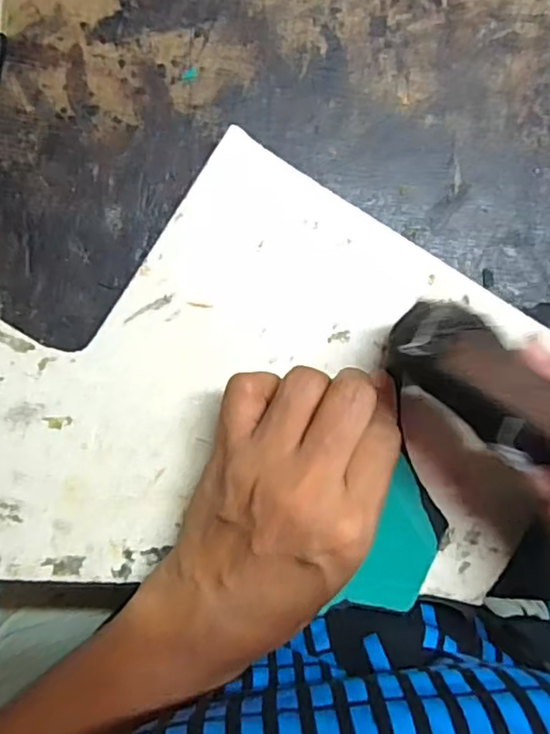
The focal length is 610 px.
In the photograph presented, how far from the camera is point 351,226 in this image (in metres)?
0.291

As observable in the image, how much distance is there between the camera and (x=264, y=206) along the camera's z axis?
0.289 metres

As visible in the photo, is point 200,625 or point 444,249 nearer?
point 200,625

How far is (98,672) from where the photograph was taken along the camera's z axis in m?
0.242

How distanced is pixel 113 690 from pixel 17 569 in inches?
2.89

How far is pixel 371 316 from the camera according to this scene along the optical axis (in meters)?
0.290

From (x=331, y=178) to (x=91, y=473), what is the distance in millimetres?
187

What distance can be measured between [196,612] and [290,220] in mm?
175

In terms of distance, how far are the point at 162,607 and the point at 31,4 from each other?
0.294m

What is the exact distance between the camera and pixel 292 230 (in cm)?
28.9

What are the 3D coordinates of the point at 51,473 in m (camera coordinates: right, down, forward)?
(-0.101, 0.047, 0.278)

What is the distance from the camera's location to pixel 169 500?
0.927 feet

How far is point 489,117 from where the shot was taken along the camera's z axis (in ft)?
1.046

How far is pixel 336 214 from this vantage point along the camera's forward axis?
0.954ft

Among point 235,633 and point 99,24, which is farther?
point 99,24

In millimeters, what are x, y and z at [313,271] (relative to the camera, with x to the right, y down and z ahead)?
(18, -46, 290)

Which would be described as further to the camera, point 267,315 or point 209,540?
point 267,315

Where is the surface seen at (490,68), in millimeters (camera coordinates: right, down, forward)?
(115, -159, 319)

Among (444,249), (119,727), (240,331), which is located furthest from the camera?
(444,249)

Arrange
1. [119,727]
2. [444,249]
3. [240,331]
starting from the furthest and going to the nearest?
[444,249], [240,331], [119,727]

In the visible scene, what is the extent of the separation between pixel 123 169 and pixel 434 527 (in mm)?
231

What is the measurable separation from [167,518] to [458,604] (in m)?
0.143

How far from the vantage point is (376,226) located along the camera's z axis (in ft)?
0.958
